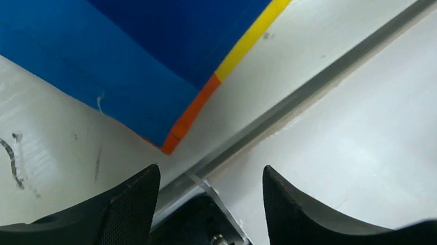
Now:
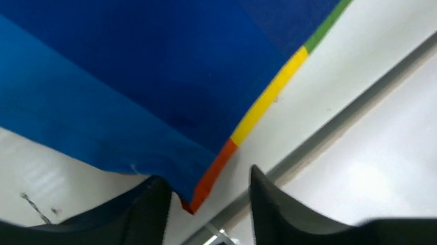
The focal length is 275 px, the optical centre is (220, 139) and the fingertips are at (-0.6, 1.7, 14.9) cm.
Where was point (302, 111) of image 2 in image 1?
[295, 53]
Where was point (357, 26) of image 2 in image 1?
out of view
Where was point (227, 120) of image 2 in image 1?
[213, 52]
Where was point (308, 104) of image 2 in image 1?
[301, 46]
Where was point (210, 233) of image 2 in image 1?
[191, 181]
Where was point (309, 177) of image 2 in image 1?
[300, 128]
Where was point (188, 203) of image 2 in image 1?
[165, 141]
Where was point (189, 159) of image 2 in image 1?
[168, 93]
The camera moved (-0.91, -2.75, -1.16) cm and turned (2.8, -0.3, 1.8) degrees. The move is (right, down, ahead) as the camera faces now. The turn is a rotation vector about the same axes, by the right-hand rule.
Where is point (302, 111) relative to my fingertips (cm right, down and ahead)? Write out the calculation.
In image 1: (295, 53)
Lens distortion: small
Without the rotation = (295, 53) rotated by (-2.8, 0.3, -1.8) degrees = (293, 65)
Parallax in y = 65 - 111 = -46 px
Pixels from centre = 65 - 139 = -74 px
Depth = (focal length · move down - pixels from centre · move ahead) / parallax = (275 · (-2.75) - (-74) · (-1.16)) / (-46) = (-756.25 - 85.84) / (-46) = -842.09 / (-46) = 18.3 cm
Right of the camera = (x - centre x) · depth / focal length = (302 - 220) · 18.3 / 275 = 5.5 cm
Down from the camera = (y - centre y) · depth / focal length = (111 - 139) · 18.3 / 275 = -1.9 cm
From the fingertips = (right, down, depth) - fingertips = (5.5, -1.9, 18.3) - (-0.6, 1.7, 14.9) = (6.1, -3.6, 3.4) cm
Would closing now pinch that exact spot? no
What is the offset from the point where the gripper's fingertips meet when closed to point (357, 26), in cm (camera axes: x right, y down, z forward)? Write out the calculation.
In image 1: out of view, so can't triangulate
Depth ≈ 17.5 cm
Right of the camera = (x - centre x) · depth / focal length = (357 - 220) · 17.5 / 275 = 8.7 cm
Down from the camera = (y - centre y) · depth / focal length = (26 - 139) · 17.5 / 275 = -7.2 cm
From the fingertips = (right, down, depth) - fingertips = (8.7, -7.2, 17.5) - (-0.6, 1.7, 14.9) = (9.3, -8.9, 2.6) cm
Would closing now pinch that exact spot? no
